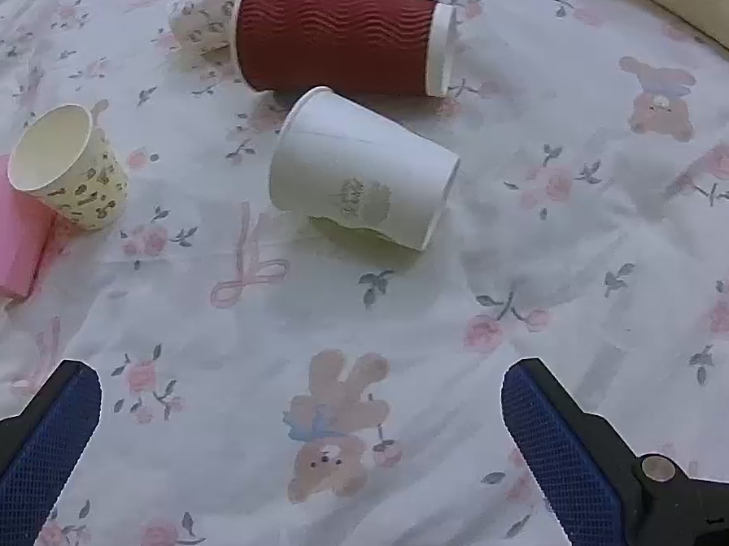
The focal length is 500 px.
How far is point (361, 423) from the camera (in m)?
0.22
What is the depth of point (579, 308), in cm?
21.3
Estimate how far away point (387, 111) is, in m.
0.31
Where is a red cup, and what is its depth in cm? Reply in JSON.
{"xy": [300, 33], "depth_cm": 28.4}
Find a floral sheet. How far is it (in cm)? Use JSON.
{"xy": [725, 279], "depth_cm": 18.0}
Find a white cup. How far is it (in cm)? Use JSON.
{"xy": [350, 165], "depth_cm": 23.2}
